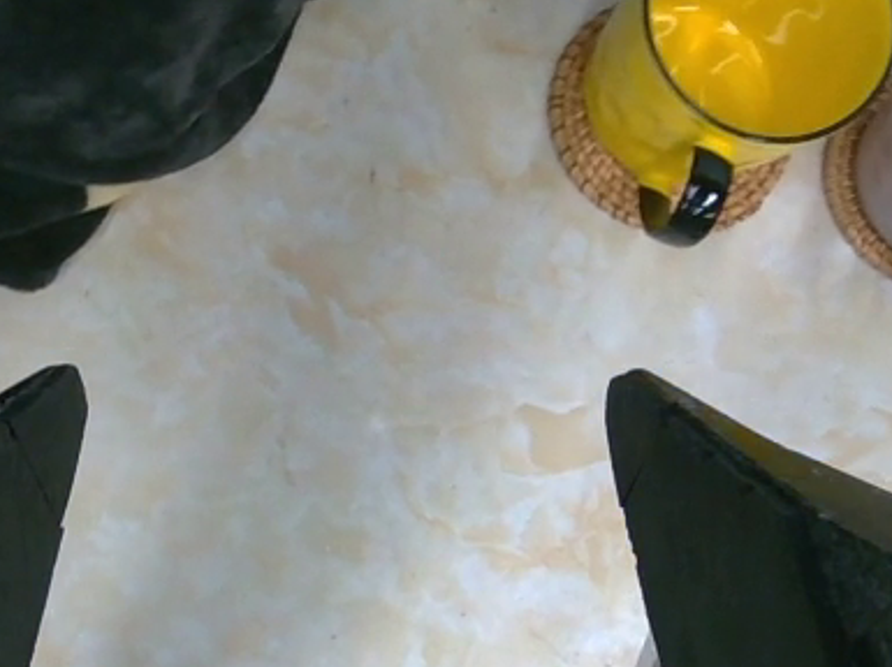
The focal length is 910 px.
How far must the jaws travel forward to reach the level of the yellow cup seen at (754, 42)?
0.240 m
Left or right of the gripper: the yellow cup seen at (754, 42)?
right
